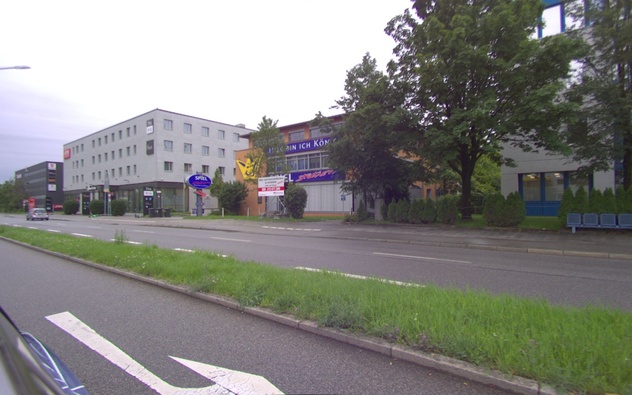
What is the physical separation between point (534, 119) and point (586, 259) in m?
7.47

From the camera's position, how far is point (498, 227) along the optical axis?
15668mm

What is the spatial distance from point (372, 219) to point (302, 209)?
5.69m

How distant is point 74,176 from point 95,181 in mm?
12831

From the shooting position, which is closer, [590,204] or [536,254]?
[536,254]

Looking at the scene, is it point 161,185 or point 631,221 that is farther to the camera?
point 161,185

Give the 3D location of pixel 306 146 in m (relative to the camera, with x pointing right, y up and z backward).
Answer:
(-0.49, 4.99, -33.76)

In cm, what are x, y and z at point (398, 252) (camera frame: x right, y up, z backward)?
(286, -180, -1075)

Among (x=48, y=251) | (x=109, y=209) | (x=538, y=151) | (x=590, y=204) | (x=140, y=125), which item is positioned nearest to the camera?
(x=48, y=251)

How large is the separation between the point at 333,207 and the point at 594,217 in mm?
20725

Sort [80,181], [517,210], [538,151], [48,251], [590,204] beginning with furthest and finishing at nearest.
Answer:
[80,181], [538,151], [517,210], [590,204], [48,251]

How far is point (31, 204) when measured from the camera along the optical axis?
77.7 m

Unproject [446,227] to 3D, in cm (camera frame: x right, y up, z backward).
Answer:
(705, -160, -1709)

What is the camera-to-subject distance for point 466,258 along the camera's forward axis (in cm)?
942

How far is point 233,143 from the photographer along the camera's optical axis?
59.5 metres

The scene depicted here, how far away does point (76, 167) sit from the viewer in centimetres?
7113

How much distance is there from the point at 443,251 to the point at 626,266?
14.7ft

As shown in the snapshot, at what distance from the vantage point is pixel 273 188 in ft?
86.4

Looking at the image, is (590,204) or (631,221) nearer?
(631,221)

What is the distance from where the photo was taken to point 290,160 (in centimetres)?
3571

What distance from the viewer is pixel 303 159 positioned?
34.3 metres

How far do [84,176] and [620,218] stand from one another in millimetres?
80696

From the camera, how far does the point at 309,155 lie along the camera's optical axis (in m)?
33.9
